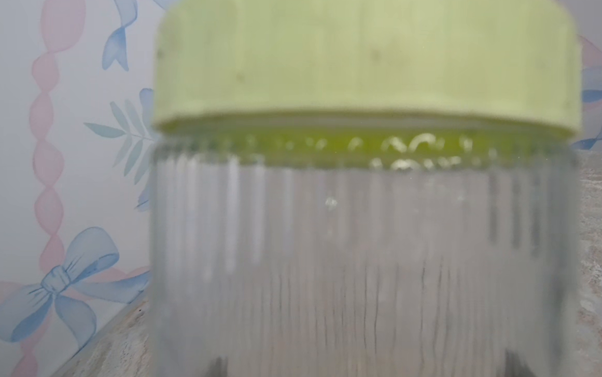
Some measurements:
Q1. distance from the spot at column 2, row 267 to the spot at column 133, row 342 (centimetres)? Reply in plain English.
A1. A straight line from the spot at column 2, row 267 to the spot at column 133, row 342 would be 16.4 cm long.

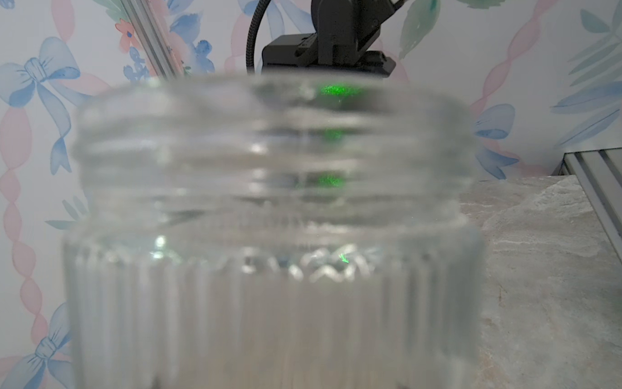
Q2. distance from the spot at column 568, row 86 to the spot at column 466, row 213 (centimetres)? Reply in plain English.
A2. A straight line from the spot at column 568, row 86 to the spot at column 466, row 213 would be 23.0 cm long.

